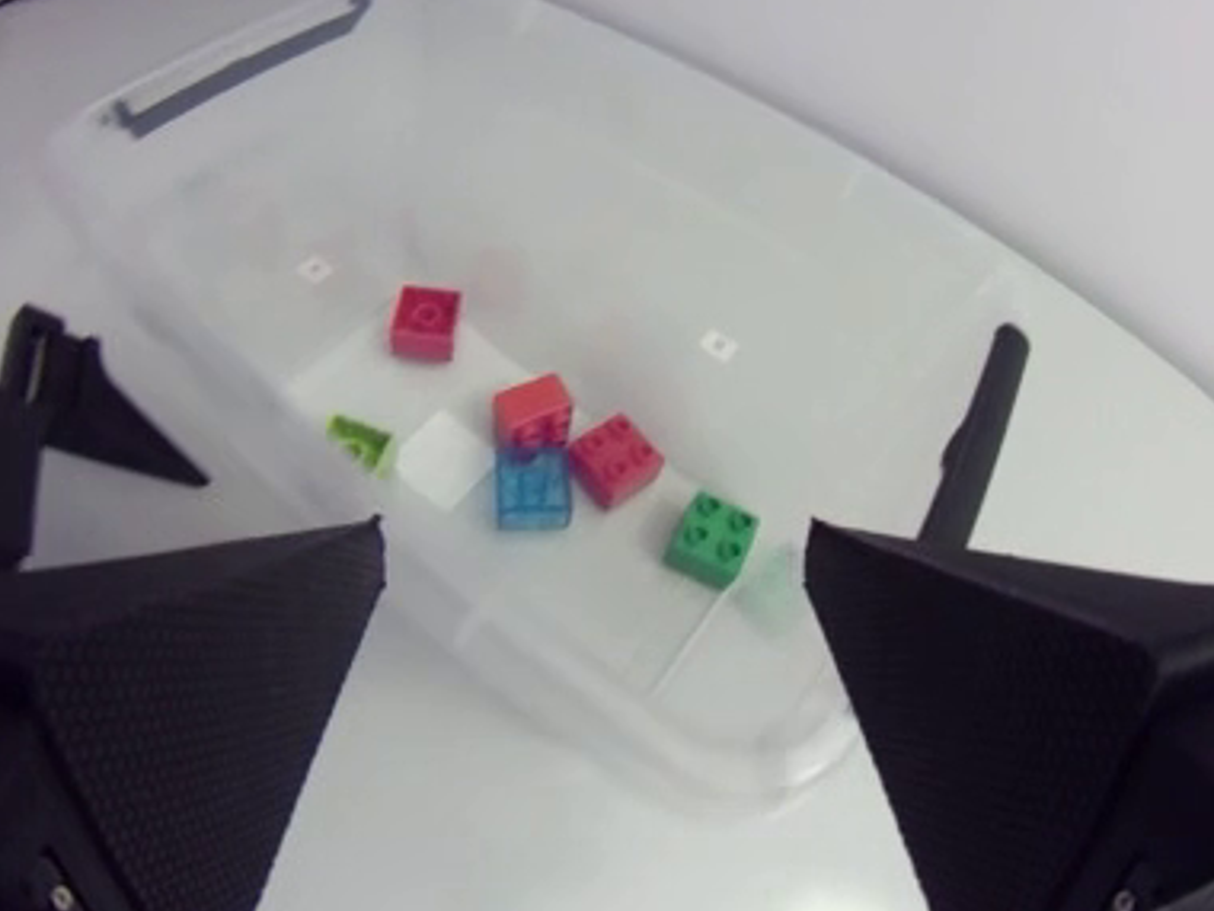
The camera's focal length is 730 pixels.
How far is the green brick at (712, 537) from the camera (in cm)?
31.7
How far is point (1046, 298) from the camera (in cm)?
48.8
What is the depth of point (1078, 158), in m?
0.453
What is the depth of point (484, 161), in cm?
30.9
